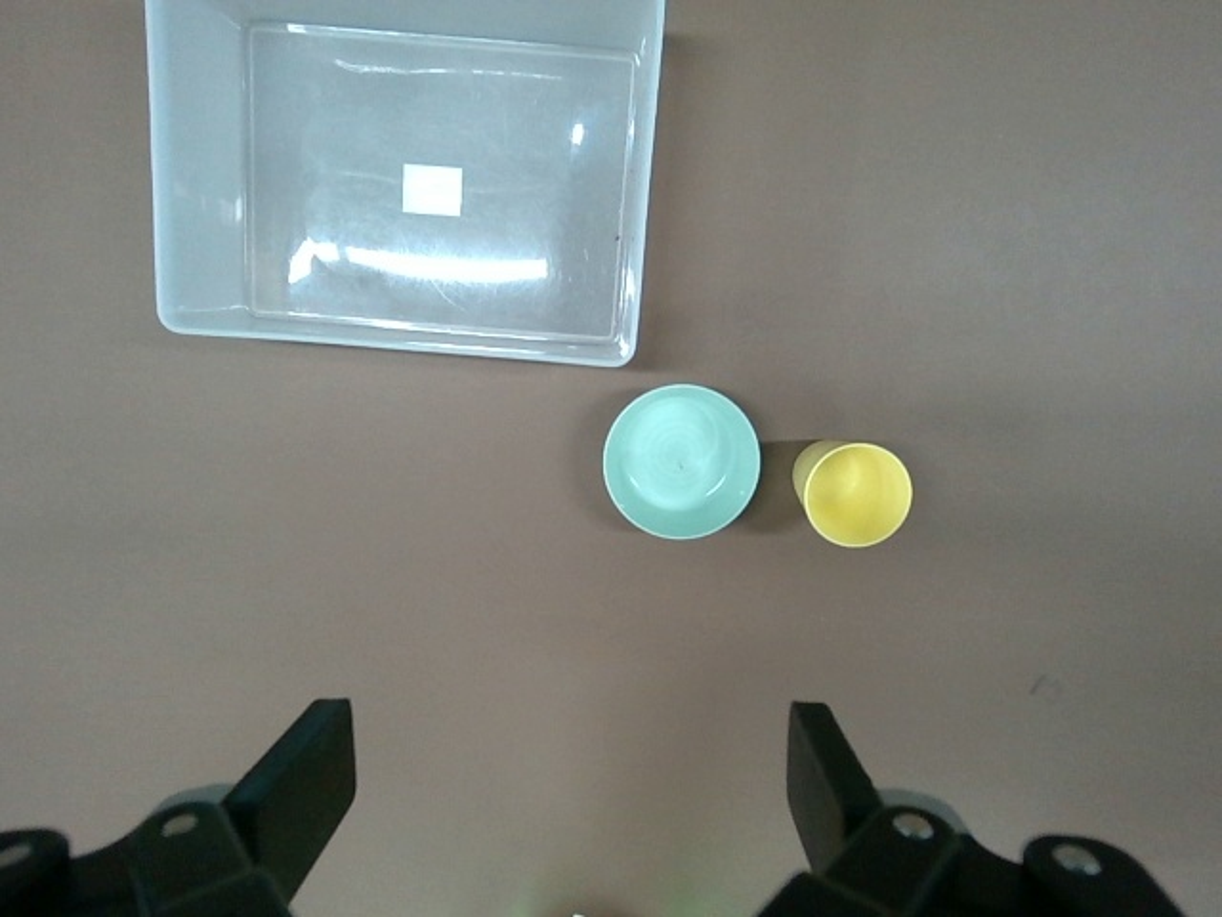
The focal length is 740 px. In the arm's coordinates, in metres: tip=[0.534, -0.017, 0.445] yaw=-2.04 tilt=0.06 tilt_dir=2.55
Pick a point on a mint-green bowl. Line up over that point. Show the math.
Mint-green bowl: pixel (682, 463)
Where the gripper would land: (607, 469)
Offset right in the picture ≈ 0.061 m
Offset up in the picture ≈ -0.001 m
Picture right, in the arm's axes = (cos(yaw), sin(yaw)) = (cos(-2.04), sin(-2.04)) = (-0.452, -0.892)
Picture up, in the arm's axes = (-sin(yaw), cos(yaw)) = (0.892, -0.452)
Move = offset right × picture right + offset up × picture up = 0.061 × (-0.452, -0.892) + (-0.001) × (0.892, -0.452) = (-0.028, -0.054) m
Target = tip + move = (0.534, -0.017) + (-0.028, -0.054) = (0.506, -0.071) m
Length of the move = √((-0.028)² + (-0.054)²) = 0.061 m
Lined up before moving (within 0.02 m)? 0.061 ≥ 0.02, so no
